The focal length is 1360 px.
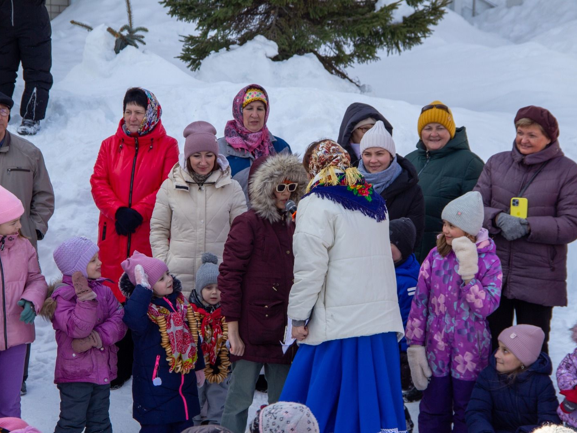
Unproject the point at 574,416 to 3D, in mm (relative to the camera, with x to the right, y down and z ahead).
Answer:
(1672, 1167, 7986)

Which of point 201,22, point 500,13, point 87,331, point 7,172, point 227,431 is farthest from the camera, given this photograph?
point 500,13

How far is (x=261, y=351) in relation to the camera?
8.56m

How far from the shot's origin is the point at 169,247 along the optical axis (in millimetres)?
10085

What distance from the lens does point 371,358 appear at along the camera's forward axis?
7.56 meters

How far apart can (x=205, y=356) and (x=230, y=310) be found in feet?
3.51

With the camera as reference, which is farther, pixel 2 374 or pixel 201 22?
pixel 201 22

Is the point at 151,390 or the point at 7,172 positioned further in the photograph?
the point at 7,172

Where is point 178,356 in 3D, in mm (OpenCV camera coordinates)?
(-700, 894, 8697)

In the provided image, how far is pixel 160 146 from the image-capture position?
36.6ft

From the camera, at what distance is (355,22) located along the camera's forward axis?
21.8 meters

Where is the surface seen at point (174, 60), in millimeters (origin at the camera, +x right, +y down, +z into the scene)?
(-2617, -3593, 31335)

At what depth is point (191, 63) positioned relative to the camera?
2263 centimetres

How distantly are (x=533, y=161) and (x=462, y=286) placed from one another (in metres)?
1.35

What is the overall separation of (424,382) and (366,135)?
75.0 inches

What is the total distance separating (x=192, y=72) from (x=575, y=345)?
12.5 meters

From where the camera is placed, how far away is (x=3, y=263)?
855 cm

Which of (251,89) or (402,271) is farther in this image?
(251,89)

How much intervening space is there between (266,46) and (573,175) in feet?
41.4

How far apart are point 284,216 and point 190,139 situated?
4.71ft

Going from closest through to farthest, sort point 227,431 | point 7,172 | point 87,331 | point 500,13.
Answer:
point 227,431 → point 87,331 → point 7,172 → point 500,13

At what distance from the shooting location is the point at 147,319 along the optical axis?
8.54m

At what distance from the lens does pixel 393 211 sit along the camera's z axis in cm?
982
